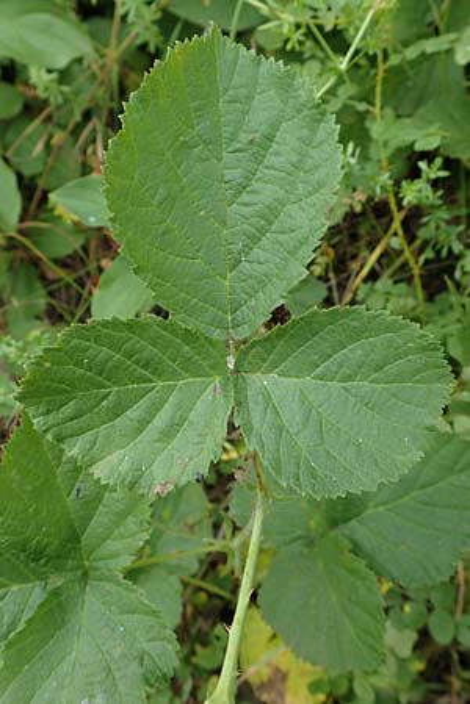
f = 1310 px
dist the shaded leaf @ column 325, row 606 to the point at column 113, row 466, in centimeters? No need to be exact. 13
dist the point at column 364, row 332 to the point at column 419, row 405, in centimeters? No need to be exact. 3
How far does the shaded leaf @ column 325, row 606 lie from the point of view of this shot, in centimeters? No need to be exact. 49
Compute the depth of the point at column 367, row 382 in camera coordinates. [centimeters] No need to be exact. 40
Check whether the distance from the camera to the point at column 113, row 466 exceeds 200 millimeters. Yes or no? yes
